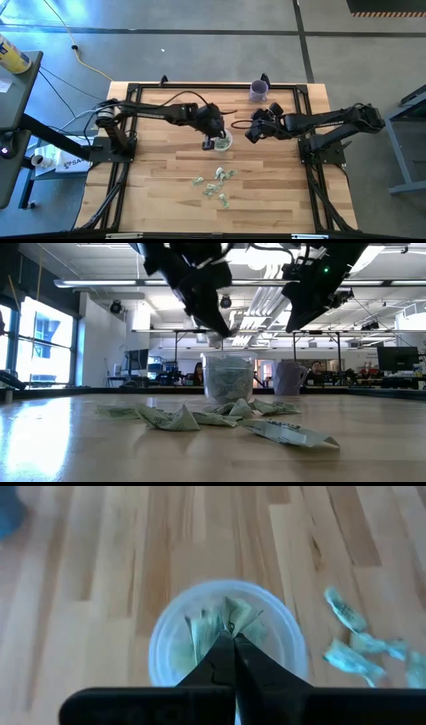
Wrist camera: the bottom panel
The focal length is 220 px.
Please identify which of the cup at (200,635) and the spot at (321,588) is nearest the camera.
the cup at (200,635)

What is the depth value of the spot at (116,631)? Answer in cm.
approximately 23.4 cm

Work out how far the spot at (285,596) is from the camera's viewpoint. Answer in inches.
approximately 10.0 in

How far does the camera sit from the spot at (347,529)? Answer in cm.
approximately 28.6 cm

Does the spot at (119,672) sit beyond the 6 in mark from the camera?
yes

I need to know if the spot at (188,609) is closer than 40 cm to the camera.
yes

